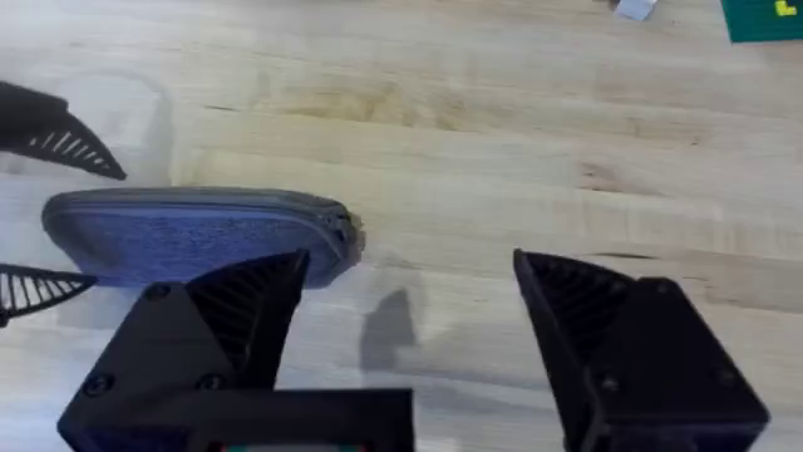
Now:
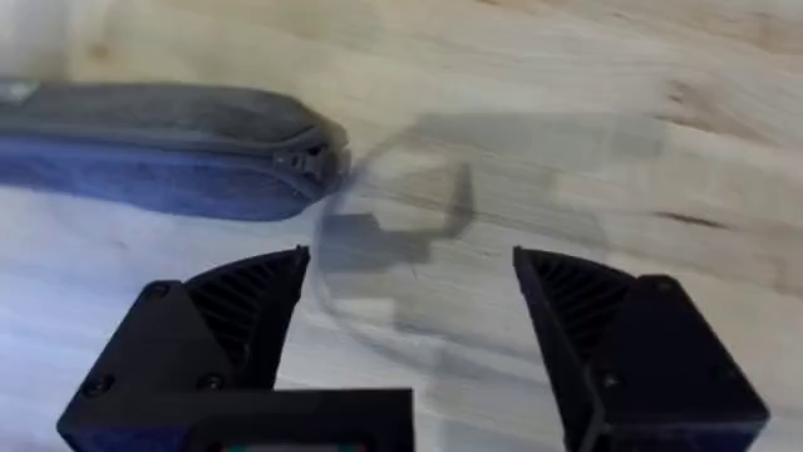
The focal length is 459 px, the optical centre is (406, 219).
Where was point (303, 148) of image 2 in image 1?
[334, 214]
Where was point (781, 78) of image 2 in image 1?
[656, 154]
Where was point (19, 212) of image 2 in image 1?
[112, 308]
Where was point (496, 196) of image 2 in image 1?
[476, 255]
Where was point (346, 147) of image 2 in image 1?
[362, 229]
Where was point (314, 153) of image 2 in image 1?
[341, 218]
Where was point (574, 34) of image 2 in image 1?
[509, 142]
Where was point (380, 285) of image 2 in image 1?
[396, 336]
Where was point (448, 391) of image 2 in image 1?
[464, 428]
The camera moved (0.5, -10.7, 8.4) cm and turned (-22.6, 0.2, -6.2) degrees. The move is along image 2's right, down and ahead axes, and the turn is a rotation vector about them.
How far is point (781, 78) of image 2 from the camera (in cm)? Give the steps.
Match in image 1: (656, 154)
Lens distortion: small
Corrected for the turn = (656, 154) rotated by (22.6, -0.2, 6.2) degrees = (705, -19)
Shift in y = -19 − 78 = -97 px
Pixels from centre = -19 − 219 = -238 px
Depth = (focal length × move down − pixels from centre × move ahead) ÷ shift = (459 × (-10.7) − (-238) × 8.4) ÷ (-97) = (-4911.3 − (-1999.2)) ÷ (-97) = -2912.1 ÷ (-97) = 30.0 cm
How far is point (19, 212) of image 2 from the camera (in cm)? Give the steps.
Match in image 1: (112, 308)
Lens distortion: small
Corrected for the turn = (112, 308) rotated by (22.6, -0.2, 6.2) degrees = (107, 91)
Shift in y = 91 − 212 = -121 px
Pixels from centre = 91 − 219 = -128 px
Depth = (focal length × move down − pixels from centre × move ahead) ÷ shift = (459 × (-10.7) − (-128) × 8.4) ÷ (-121) = (-4911.3 − (-1075.2)) ÷ (-121) = -3836.1 ÷ (-121) = 31.7 cm
